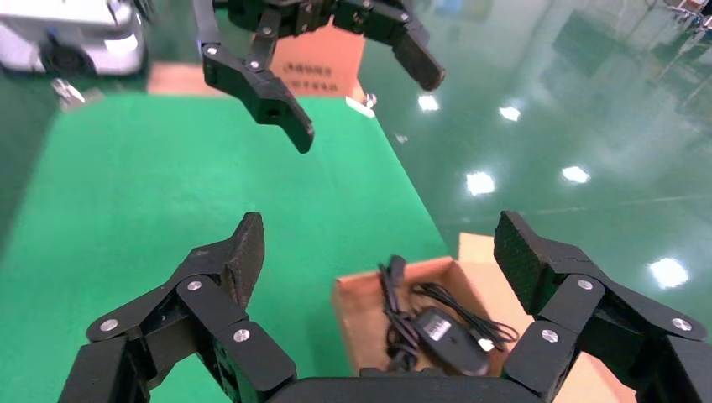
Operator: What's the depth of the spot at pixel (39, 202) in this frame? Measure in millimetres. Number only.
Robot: 477
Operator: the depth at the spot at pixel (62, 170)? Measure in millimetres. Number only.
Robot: 519
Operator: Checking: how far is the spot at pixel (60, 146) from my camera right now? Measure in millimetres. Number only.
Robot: 546
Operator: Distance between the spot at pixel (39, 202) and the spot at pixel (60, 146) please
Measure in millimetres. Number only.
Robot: 114
